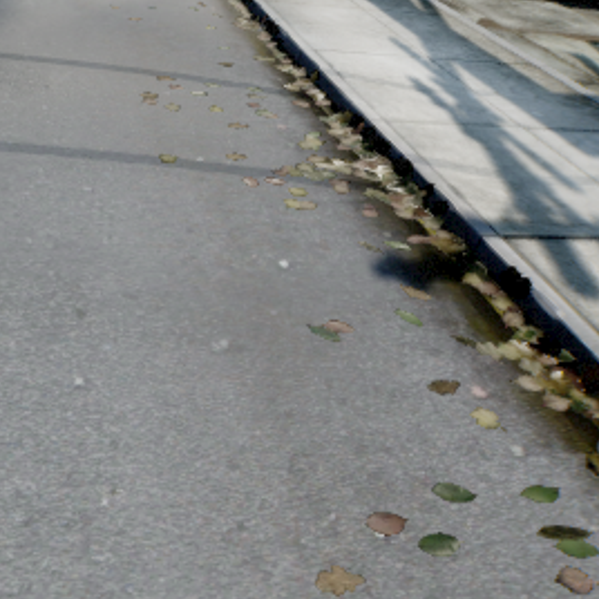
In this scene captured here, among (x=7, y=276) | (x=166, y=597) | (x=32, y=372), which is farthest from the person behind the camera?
(x=7, y=276)

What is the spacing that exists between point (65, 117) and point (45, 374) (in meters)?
3.08

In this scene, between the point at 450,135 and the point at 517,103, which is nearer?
the point at 450,135

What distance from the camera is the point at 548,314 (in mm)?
4337

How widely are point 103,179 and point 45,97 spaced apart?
1.53 metres

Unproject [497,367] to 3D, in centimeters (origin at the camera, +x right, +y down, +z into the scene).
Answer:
(102, 37, 407)

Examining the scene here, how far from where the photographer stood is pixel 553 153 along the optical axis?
6421 millimetres

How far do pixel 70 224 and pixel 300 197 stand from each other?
1726 mm

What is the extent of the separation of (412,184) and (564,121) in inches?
93.4

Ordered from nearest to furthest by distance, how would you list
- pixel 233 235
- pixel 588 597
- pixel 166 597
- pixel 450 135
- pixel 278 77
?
1. pixel 166 597
2. pixel 588 597
3. pixel 233 235
4. pixel 450 135
5. pixel 278 77

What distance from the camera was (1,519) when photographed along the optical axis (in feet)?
8.34

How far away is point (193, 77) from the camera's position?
6912 mm

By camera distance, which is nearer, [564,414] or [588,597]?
[588,597]

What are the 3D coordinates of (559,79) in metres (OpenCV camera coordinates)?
(2.74, -2.40, 8.40)

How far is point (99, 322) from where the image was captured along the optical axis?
360 cm

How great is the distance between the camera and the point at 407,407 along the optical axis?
3.63m

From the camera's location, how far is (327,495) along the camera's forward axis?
3049mm

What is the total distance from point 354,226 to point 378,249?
0.31 meters

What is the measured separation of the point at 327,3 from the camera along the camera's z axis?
9.55m

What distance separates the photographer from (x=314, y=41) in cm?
795

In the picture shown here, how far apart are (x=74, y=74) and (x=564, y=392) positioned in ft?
16.1

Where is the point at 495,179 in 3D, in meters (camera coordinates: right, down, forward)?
(1.41, -0.90, 5.70)
